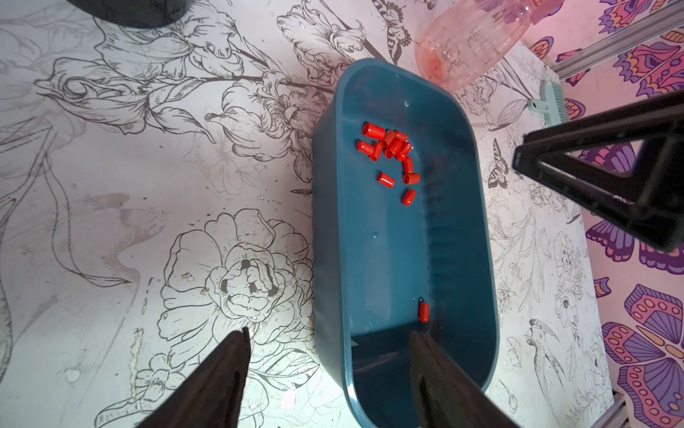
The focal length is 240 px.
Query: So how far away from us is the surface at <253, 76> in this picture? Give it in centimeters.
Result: 19.8
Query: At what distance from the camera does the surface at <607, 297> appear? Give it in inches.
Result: 21.1
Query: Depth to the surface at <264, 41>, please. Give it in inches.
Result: 8.2
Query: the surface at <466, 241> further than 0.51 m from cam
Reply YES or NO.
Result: NO
